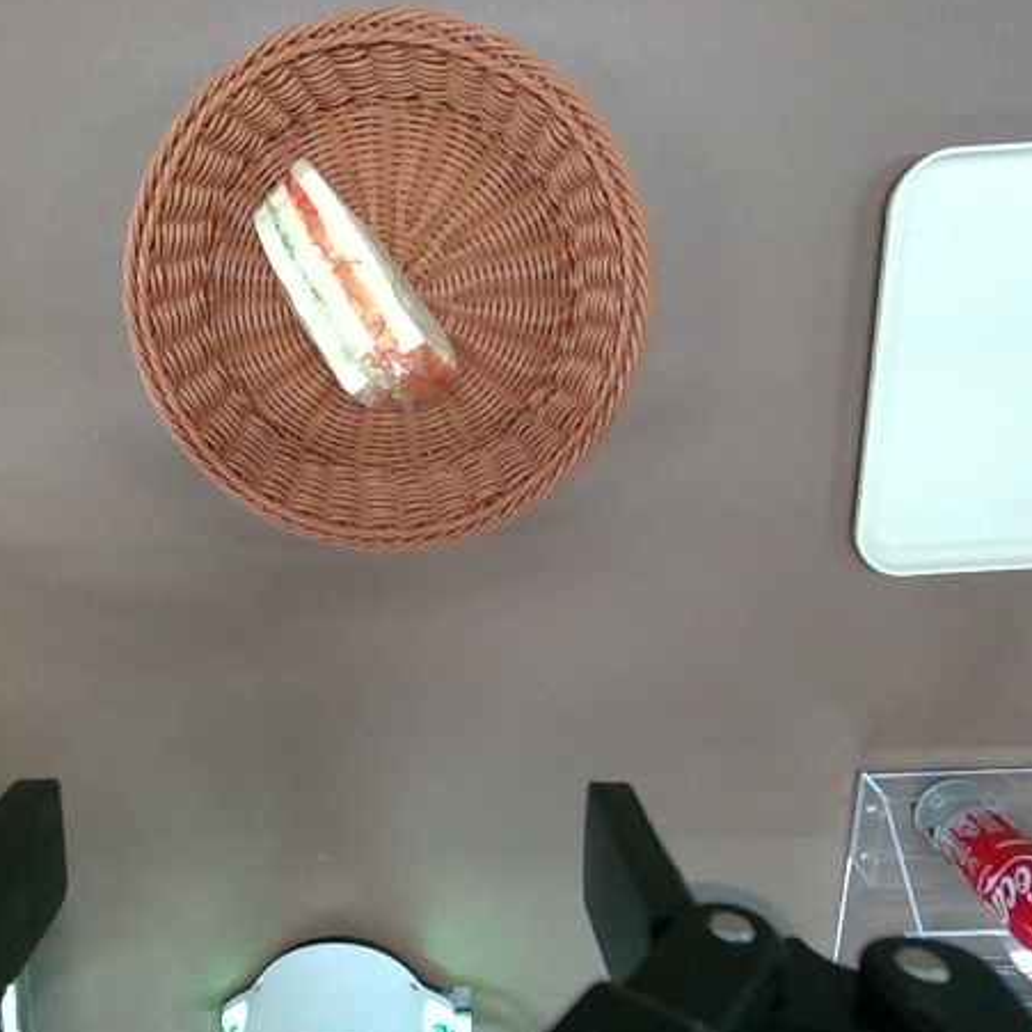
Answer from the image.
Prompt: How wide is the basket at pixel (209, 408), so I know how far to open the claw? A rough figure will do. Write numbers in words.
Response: Twenty-nine centimetres

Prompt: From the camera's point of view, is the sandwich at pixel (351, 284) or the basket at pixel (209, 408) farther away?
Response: The basket

